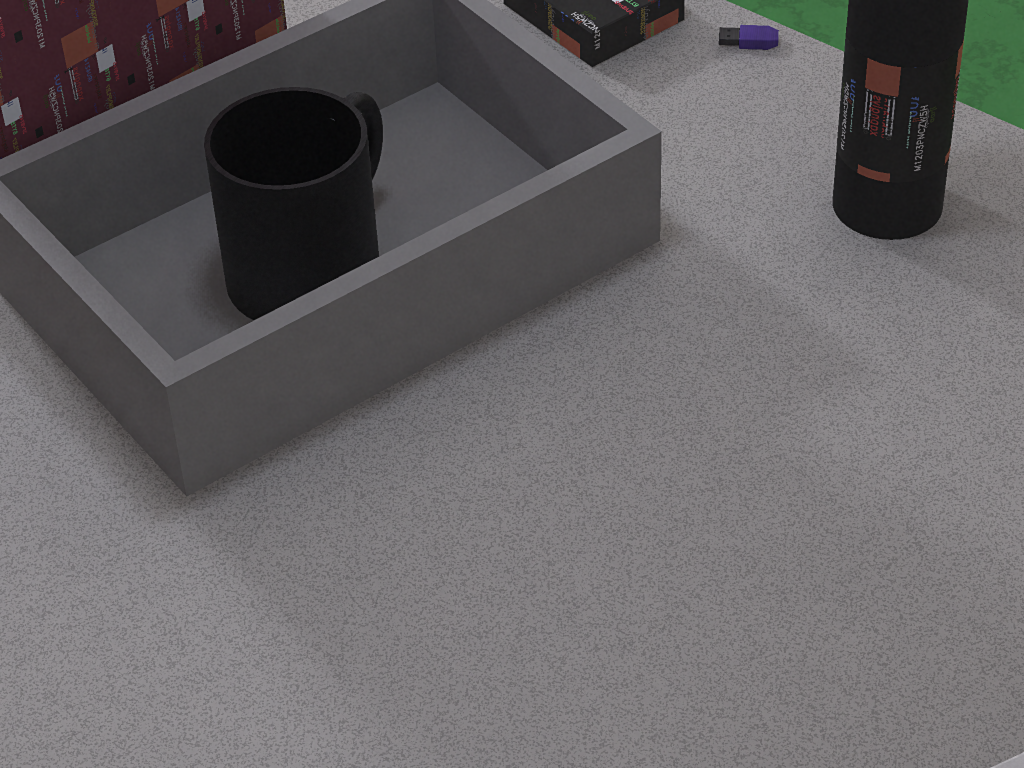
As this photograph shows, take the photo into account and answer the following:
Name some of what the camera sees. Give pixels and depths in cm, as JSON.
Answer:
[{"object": "plug", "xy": [750, 37], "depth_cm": 140.0}]

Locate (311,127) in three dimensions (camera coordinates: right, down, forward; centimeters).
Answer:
(-10.5, -13.4, 124.5)

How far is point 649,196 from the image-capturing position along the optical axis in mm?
1256

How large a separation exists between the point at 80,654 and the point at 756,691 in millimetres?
309

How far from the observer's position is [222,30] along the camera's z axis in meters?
1.316

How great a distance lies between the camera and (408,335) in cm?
119.7

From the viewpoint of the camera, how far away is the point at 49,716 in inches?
41.99

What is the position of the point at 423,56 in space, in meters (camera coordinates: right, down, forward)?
(-0.051, -0.188, 1.367)

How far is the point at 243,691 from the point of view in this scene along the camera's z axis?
3.521 ft

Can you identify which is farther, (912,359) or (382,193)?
(382,193)

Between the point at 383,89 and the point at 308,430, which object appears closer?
the point at 308,430

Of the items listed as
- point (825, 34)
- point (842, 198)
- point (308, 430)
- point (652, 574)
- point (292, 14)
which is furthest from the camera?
point (825, 34)

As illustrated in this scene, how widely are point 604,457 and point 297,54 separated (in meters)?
0.303

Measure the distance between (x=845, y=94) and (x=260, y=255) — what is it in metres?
0.315

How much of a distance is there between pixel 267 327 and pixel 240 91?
0.209 metres

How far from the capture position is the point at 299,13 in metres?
1.444

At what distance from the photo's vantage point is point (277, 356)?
1.144 m

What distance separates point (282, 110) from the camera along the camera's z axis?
1.238m
